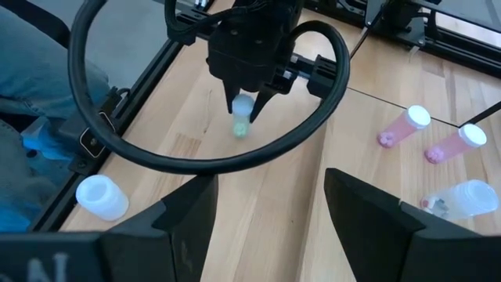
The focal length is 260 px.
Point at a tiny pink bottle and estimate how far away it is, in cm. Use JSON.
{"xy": [412, 121], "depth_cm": 28.1}
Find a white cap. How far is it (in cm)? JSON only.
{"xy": [102, 198], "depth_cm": 23.1}
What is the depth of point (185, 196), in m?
0.08
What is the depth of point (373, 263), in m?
0.08
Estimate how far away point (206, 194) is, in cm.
8.5
